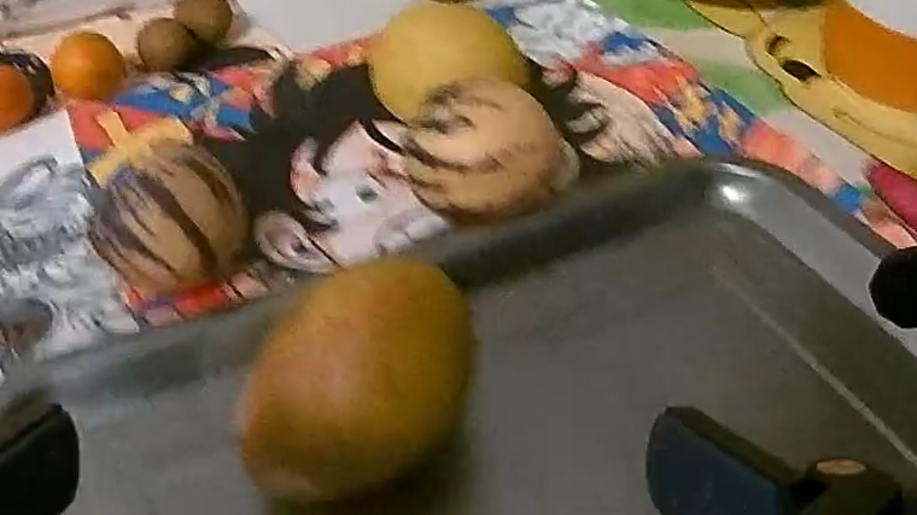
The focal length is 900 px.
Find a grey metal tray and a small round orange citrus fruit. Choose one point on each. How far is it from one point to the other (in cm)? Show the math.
Grey metal tray: at (700, 282), depth ≈ 29.4 cm
Small round orange citrus fruit: at (89, 70), depth ≈ 39.4 cm
Gap across the image ≈ 25.8 cm
Depth gap = 39.4 − 29.4 = 10.0 cm
Total distance = √(gap across the image² + depth gap²) = √(25.8² + 10.0²) = 27.7 cm
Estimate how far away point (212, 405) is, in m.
0.263
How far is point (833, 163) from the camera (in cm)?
33.9
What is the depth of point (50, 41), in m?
0.448
